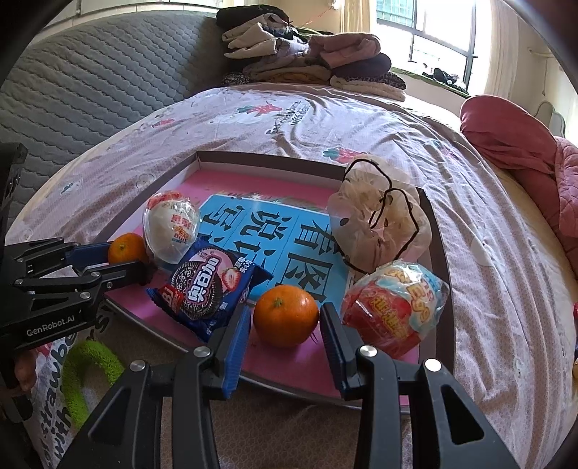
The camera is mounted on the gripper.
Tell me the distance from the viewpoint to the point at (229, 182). It's about 0.260 m away.
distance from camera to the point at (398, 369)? Estimated at 0.067 m.
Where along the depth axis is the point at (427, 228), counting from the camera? Looks like 0.145 m.
